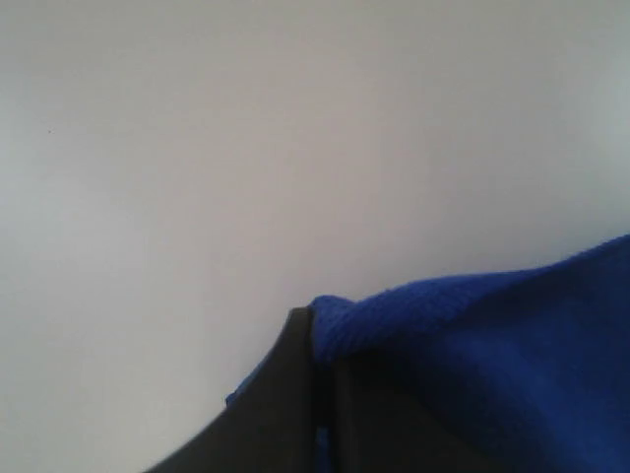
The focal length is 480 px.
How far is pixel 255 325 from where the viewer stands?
0.611 feet

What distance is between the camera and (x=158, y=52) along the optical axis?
25.3 centimetres

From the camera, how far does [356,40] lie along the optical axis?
0.800 ft

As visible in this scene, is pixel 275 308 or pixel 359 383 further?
pixel 275 308

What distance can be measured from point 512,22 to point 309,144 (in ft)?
0.391

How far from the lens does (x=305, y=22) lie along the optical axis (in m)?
0.253

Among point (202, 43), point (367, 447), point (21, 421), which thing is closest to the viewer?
point (367, 447)

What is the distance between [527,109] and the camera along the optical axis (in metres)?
0.218

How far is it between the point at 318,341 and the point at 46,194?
0.176m

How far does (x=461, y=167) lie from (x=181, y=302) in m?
0.129

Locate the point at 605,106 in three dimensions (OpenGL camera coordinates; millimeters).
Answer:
(128, 47, -215)

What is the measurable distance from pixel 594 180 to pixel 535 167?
0.023 metres

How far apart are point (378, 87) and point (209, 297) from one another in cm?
12.4

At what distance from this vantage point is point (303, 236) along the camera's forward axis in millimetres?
201

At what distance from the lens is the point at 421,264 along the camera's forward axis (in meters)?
0.192

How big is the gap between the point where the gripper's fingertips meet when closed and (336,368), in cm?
3.2

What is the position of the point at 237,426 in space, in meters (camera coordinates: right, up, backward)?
(-0.011, -0.030, -0.070)

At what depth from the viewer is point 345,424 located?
0.070 meters

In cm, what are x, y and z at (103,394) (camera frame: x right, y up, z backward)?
(-7.7, -6.6, -17.9)

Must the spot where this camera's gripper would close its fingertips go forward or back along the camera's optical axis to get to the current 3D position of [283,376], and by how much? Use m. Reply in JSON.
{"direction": "back", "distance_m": 0.035}

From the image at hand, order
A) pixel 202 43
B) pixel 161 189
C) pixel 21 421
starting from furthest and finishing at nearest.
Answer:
pixel 202 43 → pixel 161 189 → pixel 21 421

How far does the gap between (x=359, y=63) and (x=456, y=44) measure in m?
0.048

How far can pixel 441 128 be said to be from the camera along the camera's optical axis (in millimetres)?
217

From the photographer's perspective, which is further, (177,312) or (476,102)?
(476,102)

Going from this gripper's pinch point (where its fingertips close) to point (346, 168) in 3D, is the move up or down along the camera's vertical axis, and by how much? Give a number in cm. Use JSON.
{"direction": "up", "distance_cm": 5.2}

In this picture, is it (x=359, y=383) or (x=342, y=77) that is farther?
(x=342, y=77)

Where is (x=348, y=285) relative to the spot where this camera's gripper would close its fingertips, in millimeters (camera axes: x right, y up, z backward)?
(12, 4, -71)
